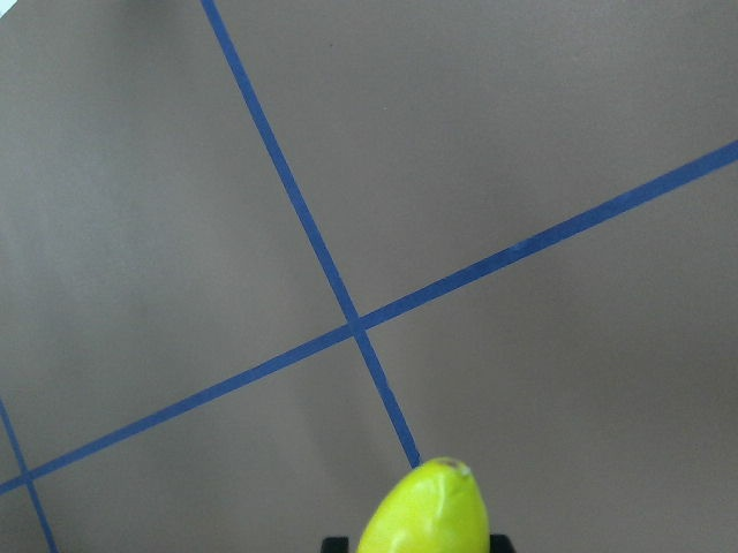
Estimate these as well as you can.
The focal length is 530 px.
Operator: The spot at x=13, y=389 — depth in centimeters?
Robot: 52.9cm
Operator: Determine the distance from the spot at x=331, y=535 to the spot at x=13, y=389. Use centimeters.
Robot: 36.0cm
Operator: How far is the spot at x=360, y=278 from the spot at x=194, y=225 in centimeters?
Robot: 15.1cm
Operator: Relative to the camera, is the spot at x=469, y=194 nearer than the spot at x=331, y=535? True or false?
Robot: true
Operator: Measure the spot at x=678, y=456 to the spot at x=13, y=139, straight line. Use centimeters.
Robot: 60.3cm
Operator: Identify the one closer to the camera: the spot at x=13, y=139 or the spot at x=360, y=278.
Robot: the spot at x=360, y=278
Operator: From where this photo was taken, how far away is the spot at x=678, y=456 in centimeters?
Robot: 31.1cm
